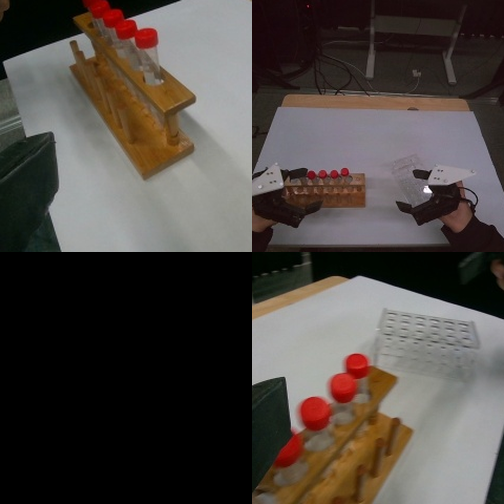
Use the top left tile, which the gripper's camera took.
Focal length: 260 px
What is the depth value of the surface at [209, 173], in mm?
268mm
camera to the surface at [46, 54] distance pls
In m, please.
0.493m
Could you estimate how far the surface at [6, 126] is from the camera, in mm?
1355mm
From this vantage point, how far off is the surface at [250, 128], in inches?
11.7in
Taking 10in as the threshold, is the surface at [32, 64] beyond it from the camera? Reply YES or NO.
YES
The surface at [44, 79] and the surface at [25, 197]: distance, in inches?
15.4in
